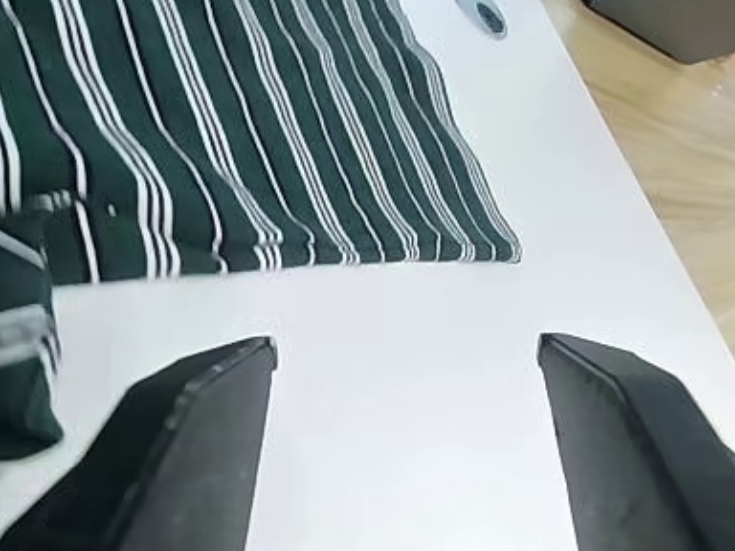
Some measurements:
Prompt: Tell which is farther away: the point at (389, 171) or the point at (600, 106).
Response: The point at (600, 106).

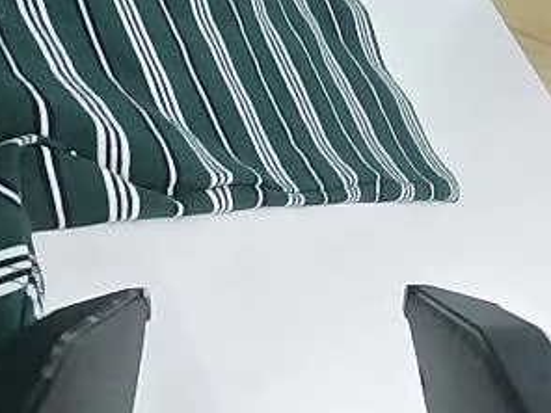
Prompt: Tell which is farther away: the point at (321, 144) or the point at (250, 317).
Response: The point at (321, 144).

